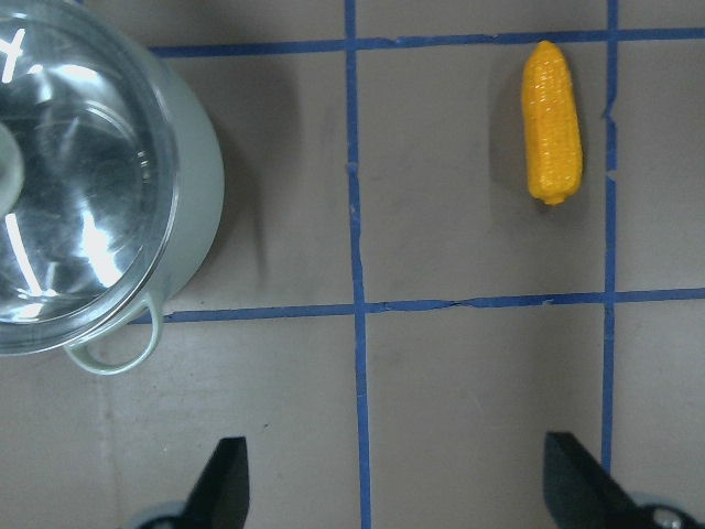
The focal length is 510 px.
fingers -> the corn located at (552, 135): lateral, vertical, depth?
Right 15.3 cm, then up 14.2 cm, then forward 28.3 cm

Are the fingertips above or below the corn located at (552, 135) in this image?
Below

